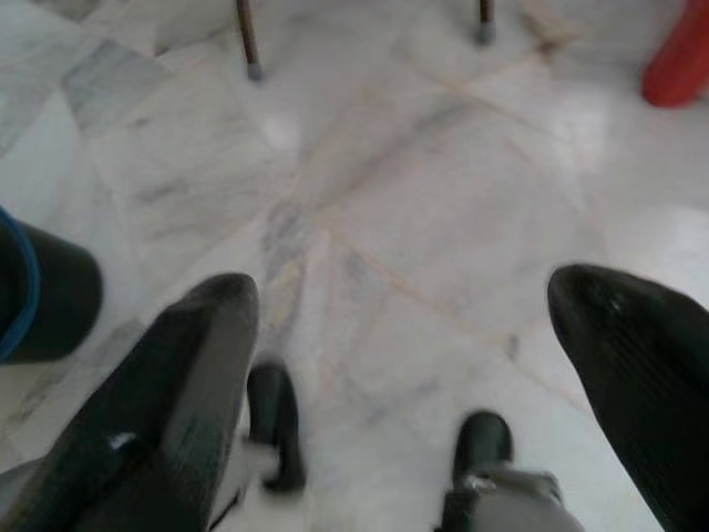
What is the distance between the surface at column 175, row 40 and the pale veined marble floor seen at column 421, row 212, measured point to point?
Straight line: 641 millimeters.

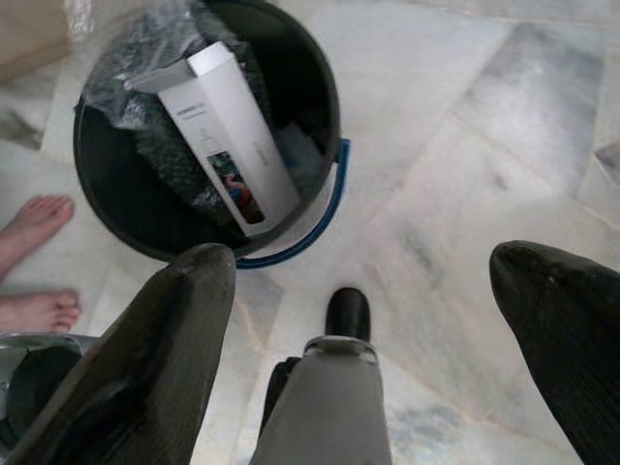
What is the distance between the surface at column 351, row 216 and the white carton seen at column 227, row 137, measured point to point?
Straight line: 243 millimeters.

